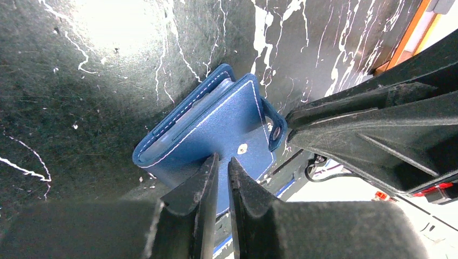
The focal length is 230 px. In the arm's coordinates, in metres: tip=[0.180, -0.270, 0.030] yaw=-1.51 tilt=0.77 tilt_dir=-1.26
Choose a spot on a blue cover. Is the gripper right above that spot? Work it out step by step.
Blue cover: at (231, 125)
Spot straight below the gripper: (220, 158)
Offset right in the picture ≈ 0.008 m
Offset up in the picture ≈ 0.024 m
Picture right, in the arm's axes = (cos(yaw), sin(yaw)) = (cos(-1.51), sin(-1.51)) = (0.061, -0.998)
Picture up, in the arm's axes = (-sin(yaw), cos(yaw)) = (0.998, 0.061)
Move = offset right · picture right + offset up · picture up = 0.008 · (0.061, -0.998) + 0.024 · (0.998, 0.061) = (0.024, -0.007) m
Target = tip + move = (0.180, -0.270) + (0.024, -0.007) = (0.204, -0.277) m
Distance to move = √(0.024² + (-0.007)²) = 0.025 m
Lined up (within 0.02 m)? 0.025 ≥ 0.02, so no
